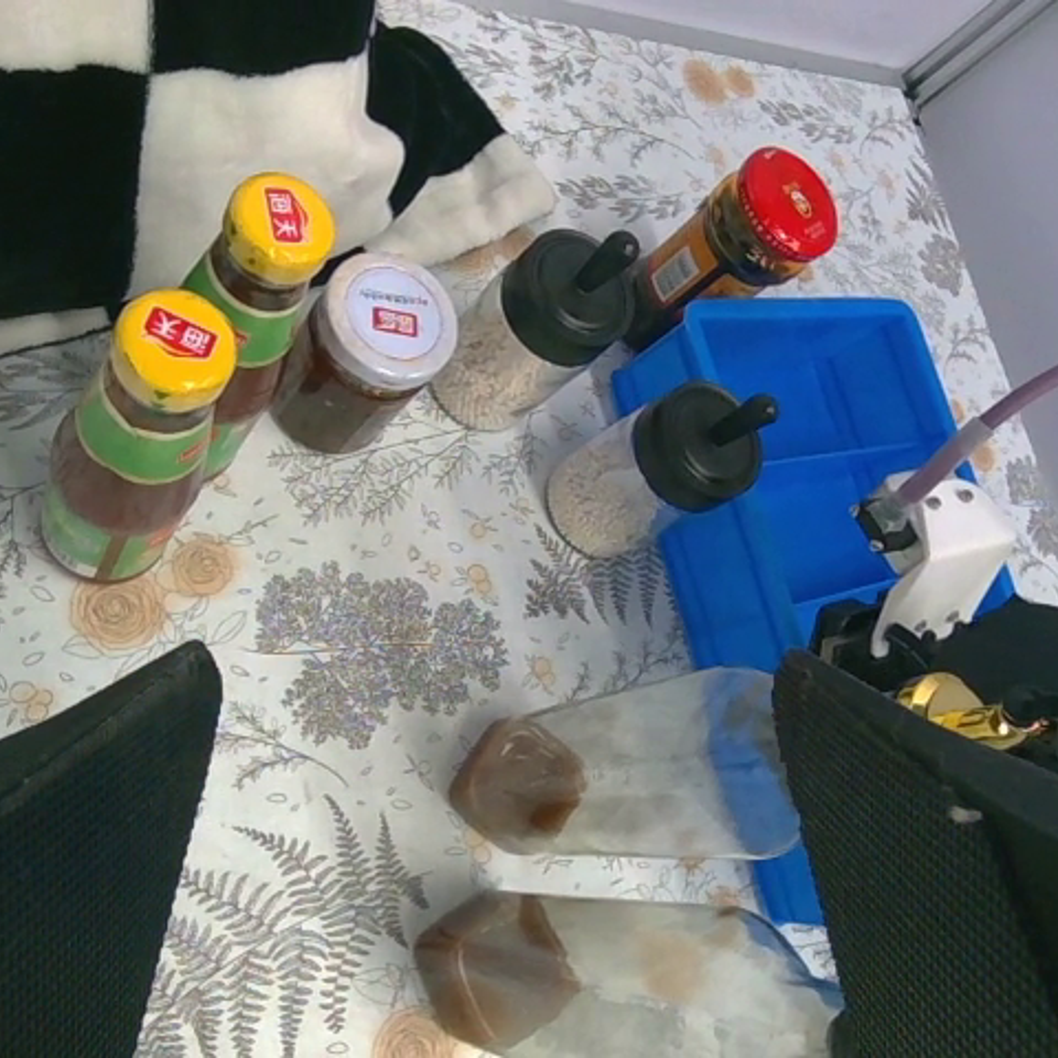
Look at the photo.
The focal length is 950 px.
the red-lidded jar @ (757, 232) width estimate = 54 millimeters
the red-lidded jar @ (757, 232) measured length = 139 millimeters
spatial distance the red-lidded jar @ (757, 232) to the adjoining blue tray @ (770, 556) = 169 millimeters
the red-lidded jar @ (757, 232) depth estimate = 492 millimeters
